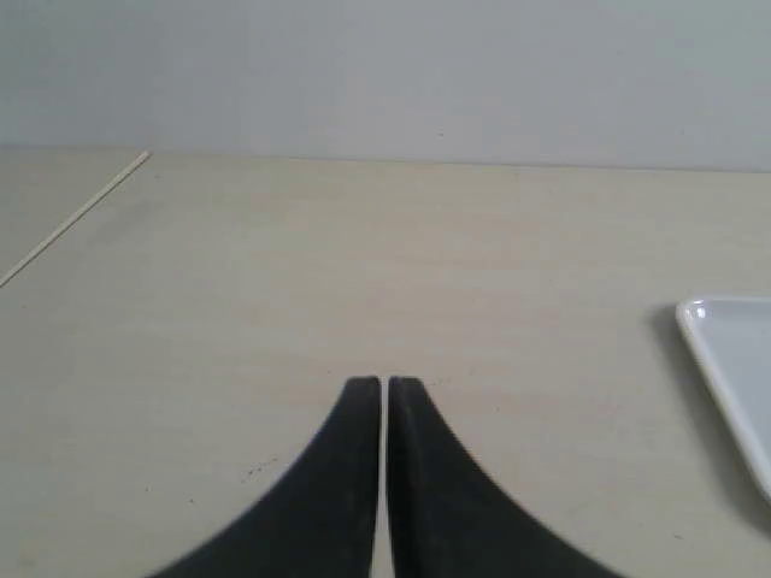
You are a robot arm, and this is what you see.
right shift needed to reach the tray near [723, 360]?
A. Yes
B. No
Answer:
A
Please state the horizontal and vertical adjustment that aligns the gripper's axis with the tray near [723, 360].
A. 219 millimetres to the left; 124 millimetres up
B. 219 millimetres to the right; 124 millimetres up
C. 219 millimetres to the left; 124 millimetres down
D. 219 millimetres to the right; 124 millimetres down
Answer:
D
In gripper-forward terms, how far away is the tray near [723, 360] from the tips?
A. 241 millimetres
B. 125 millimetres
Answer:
A
